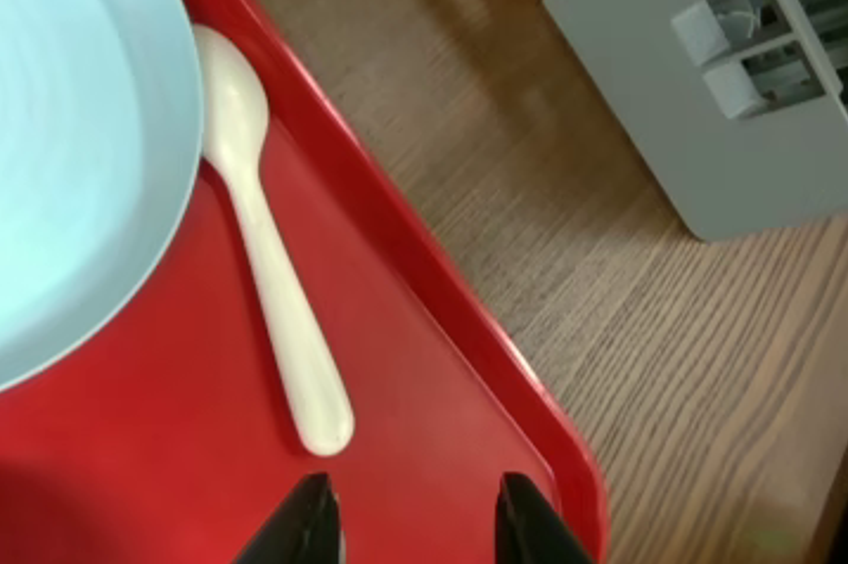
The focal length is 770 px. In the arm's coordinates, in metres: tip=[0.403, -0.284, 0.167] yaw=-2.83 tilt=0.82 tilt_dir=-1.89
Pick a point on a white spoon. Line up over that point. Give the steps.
White spoon: pixel (235, 93)
Spot straight below the gripper: (124, 425)
Offset right in the image ≈ 0.026 m
Offset up in the image ≈ 0.111 m
Image right, in the arm's axes = (cos(yaw), sin(yaw)) = (cos(-2.83), sin(-2.83)) = (-0.952, -0.307)
Image up, in the arm's axes = (-sin(yaw), cos(yaw)) = (0.307, -0.952)
Move = offset right · image right + offset up · image up = 0.026 · (-0.952, -0.307) + 0.111 · (0.307, -0.952) = (0.009, -0.114) m
Target = tip + move = (0.403, -0.284) + (0.009, -0.114) = (0.412, -0.398) m
Distance to move = √(0.009² + (-0.114)²) = 0.114 m
Lined up before the move (within 0.02 m)? 0.114 ≥ 0.02, so no
